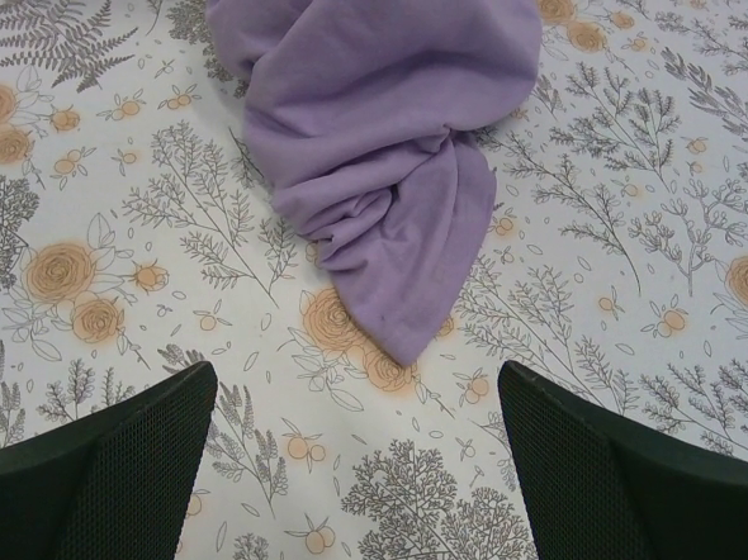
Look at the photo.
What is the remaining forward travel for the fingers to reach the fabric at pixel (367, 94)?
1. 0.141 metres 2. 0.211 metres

2

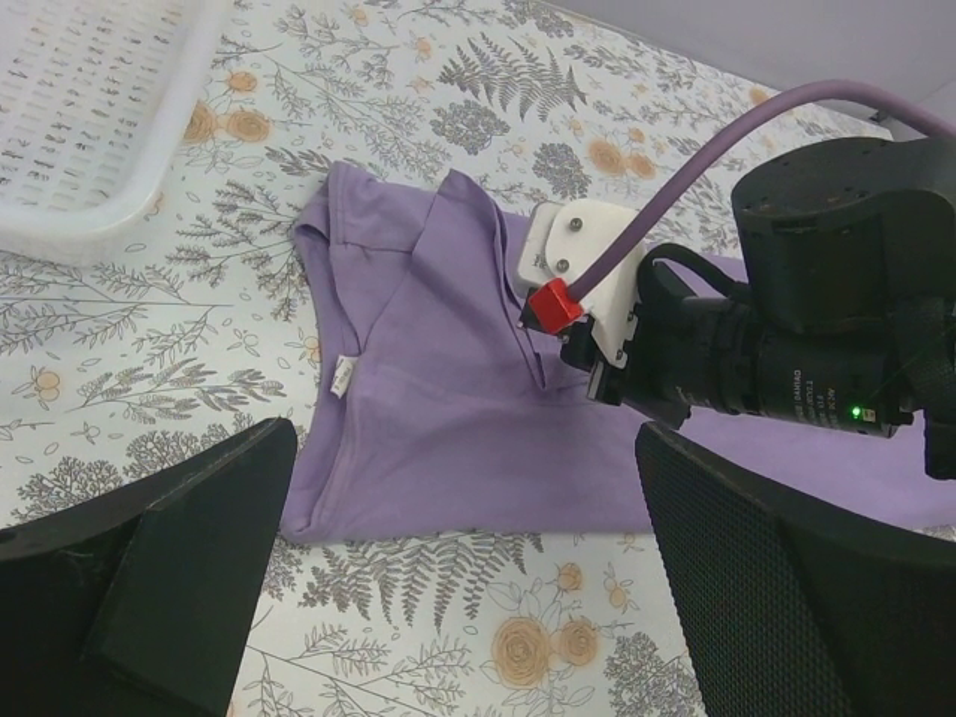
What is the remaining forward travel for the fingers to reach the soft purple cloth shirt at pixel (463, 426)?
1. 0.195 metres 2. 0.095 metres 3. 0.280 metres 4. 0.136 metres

4

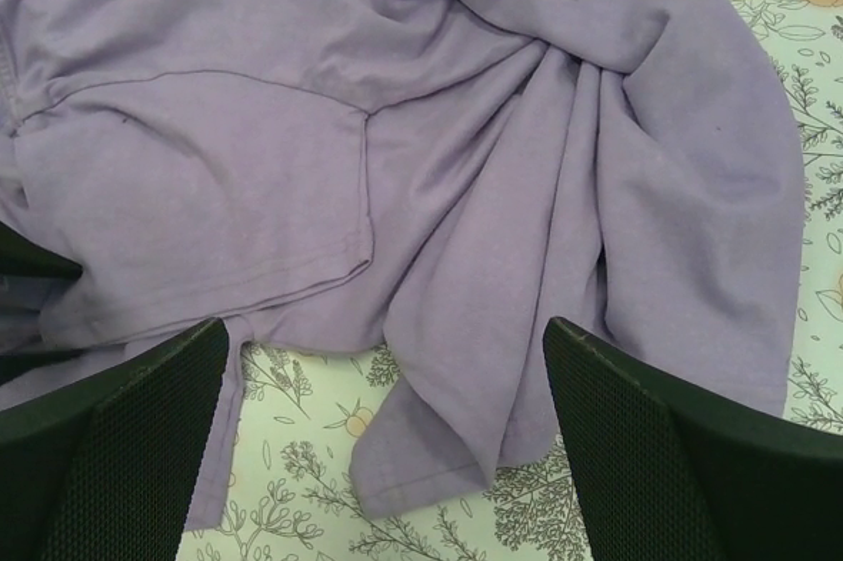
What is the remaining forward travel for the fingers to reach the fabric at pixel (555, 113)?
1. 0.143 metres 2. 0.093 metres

1

